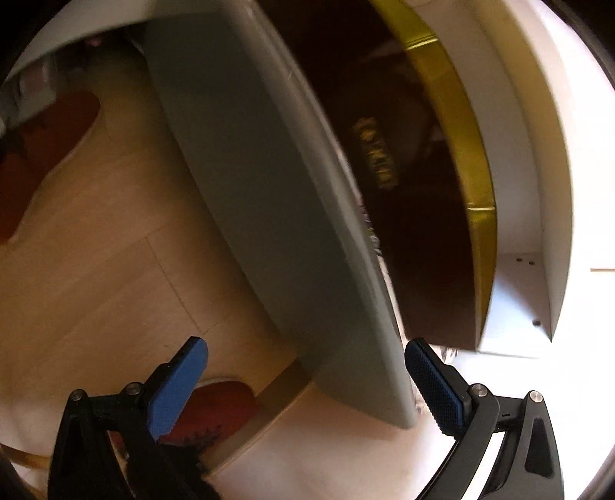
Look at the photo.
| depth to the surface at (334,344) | 209 mm |
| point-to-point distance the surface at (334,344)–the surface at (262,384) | 216 mm |
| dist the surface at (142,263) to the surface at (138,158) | 139 mm |
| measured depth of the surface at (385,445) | 215 mm |
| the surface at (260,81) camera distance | 100 mm |
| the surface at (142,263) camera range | 242 mm |
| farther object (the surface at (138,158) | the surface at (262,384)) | the surface at (262,384) |
